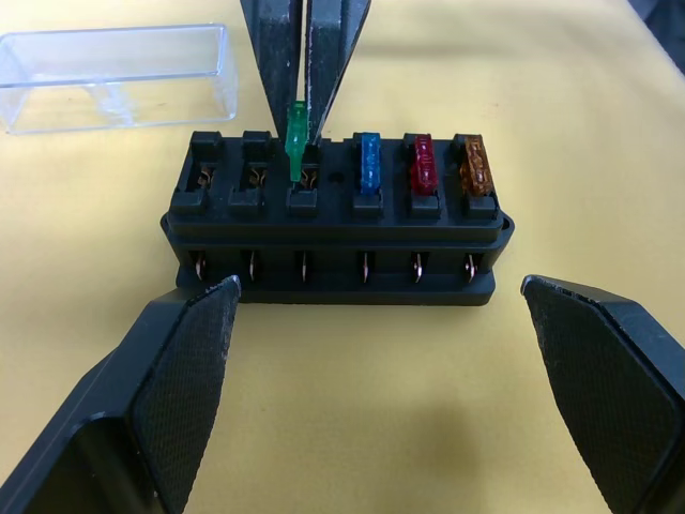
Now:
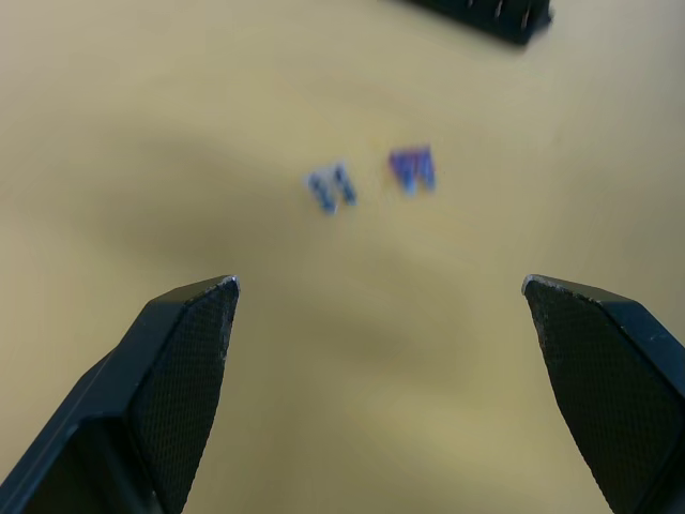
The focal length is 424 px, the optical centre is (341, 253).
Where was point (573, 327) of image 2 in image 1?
on the gripper
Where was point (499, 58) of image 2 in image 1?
[454, 332]
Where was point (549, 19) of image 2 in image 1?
[509, 223]
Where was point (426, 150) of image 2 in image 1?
out of view
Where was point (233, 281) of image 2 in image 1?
on the gripper
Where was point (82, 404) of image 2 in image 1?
on the gripper
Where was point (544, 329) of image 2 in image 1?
on the gripper
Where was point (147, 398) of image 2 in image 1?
on the gripper
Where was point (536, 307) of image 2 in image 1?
on the gripper
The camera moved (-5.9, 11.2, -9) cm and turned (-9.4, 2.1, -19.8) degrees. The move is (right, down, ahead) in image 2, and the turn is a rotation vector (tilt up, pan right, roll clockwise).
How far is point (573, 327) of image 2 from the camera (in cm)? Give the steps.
Same point in image 1: it moves with the camera, so can't triangulate
Depth: about 8.1 cm
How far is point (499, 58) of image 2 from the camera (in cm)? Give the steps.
Same point in image 1: (454, 332)
Lens distortion: small
Without the rotation = (454, 332) rotated by (9.4, -2.1, 19.8) degrees = (415, 292)
Disparity in y = 292 - 58 = 234 px
Pixels from centre = 292 - 253 = 39 px
Depth = (focal length * move down - pixels from centre * move ahead) / disparity = (424 * 11.2 - 39 * (-9)) / 234 = (4748.8 - (-351)) / 234 = 5099.8 / 234 = 21.8 cm
